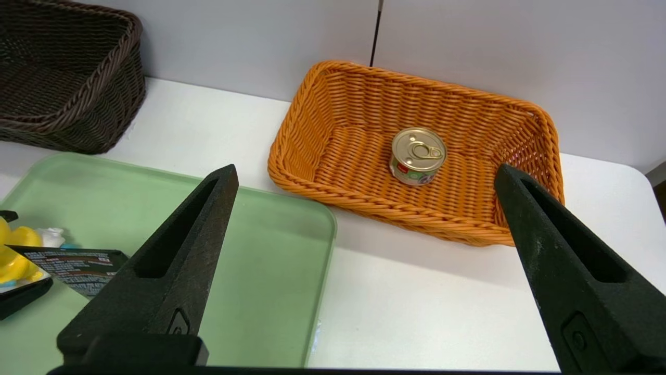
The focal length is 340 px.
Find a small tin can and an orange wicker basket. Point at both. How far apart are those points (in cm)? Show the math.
Small tin can: at (419, 147), depth ≈ 41.3 cm
Orange wicker basket: at (359, 102), depth ≈ 45.0 cm
Offset across the image ≈ 9.6 cm
Depth offset = 45.0 - 41.3 = 3.7 cm
Total distance = √(offset across the image² + depth offset²) = √(9.6² + 3.7²) = 10.3 cm
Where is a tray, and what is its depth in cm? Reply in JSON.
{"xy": [98, 197], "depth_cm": 40.3}
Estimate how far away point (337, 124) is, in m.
0.470
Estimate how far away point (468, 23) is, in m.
0.364
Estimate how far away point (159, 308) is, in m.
0.065
